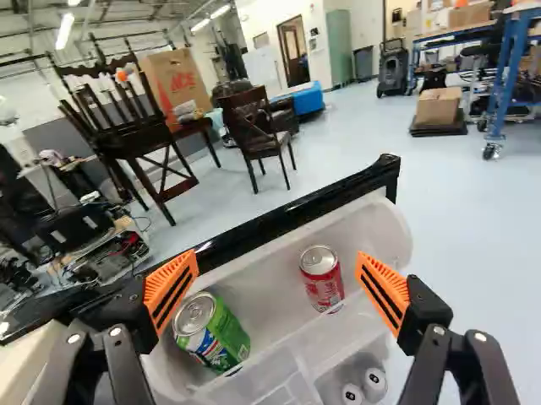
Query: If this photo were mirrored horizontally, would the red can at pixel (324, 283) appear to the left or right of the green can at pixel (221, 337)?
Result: Left
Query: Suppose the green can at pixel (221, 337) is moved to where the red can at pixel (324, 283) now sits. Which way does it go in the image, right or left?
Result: Right
